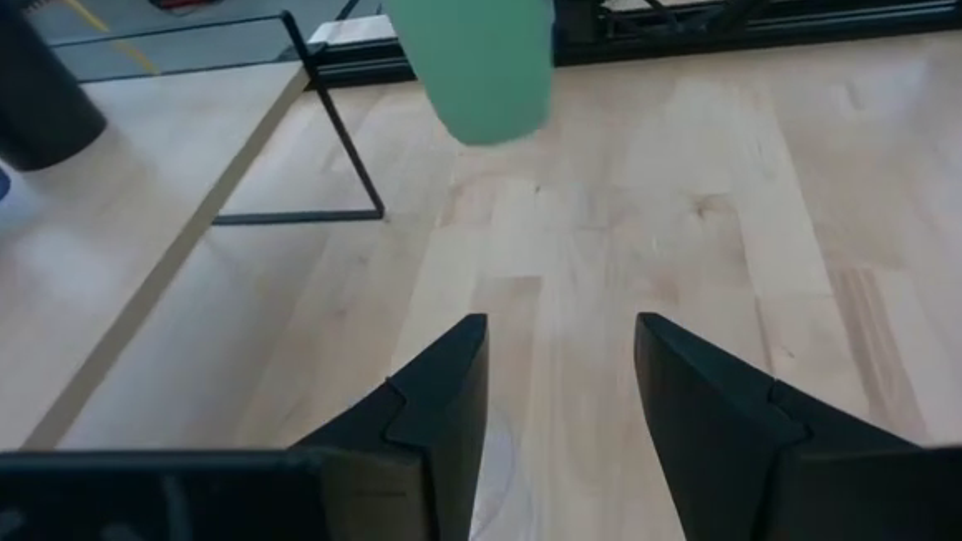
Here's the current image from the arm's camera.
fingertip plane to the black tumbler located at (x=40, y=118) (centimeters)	22.0
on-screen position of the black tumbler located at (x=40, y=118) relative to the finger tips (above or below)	above
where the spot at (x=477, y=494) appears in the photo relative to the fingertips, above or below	below
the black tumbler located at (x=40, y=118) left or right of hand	left
